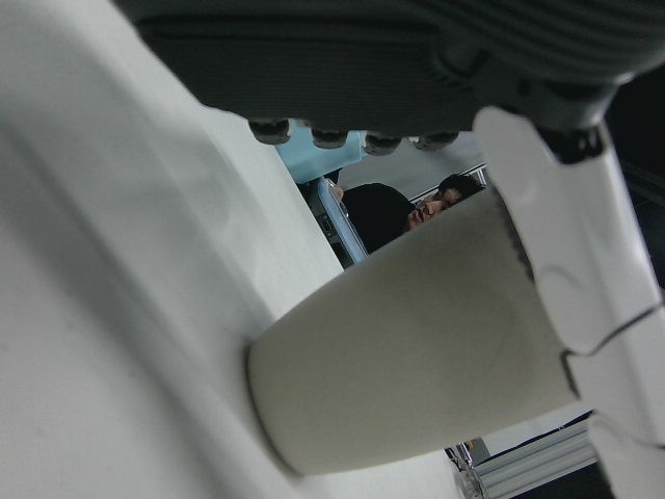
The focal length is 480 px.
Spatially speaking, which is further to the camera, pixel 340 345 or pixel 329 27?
pixel 340 345

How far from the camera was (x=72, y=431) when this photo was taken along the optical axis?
3.36 inches

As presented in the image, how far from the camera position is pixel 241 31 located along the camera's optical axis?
0.248 ft

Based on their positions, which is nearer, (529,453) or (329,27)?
(329,27)

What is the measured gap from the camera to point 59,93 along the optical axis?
0.136 meters

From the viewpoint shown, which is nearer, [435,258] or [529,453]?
[435,258]

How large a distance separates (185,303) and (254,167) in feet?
0.698

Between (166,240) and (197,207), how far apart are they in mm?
46

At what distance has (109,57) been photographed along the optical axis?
0.604 ft

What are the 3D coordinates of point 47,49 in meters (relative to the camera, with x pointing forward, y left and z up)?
(0.141, 0.085, 0.059)

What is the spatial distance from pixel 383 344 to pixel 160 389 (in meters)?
0.060

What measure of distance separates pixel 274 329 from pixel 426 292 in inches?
2.37

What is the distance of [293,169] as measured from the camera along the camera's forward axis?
22.05 inches

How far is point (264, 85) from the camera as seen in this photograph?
8.5 centimetres

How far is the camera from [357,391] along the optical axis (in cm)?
14.0

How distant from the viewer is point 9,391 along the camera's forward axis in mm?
77

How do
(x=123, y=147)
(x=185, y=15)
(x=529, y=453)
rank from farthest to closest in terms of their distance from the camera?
(x=529, y=453) → (x=123, y=147) → (x=185, y=15)

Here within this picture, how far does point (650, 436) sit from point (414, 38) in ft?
0.257

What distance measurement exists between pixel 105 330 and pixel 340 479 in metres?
0.143

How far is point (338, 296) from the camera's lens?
15.1cm

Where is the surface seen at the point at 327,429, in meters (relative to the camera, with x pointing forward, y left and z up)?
(0.147, 0.002, -0.056)

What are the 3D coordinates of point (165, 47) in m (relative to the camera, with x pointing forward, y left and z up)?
(0.078, 0.028, 0.033)

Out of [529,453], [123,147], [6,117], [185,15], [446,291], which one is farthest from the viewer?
[529,453]
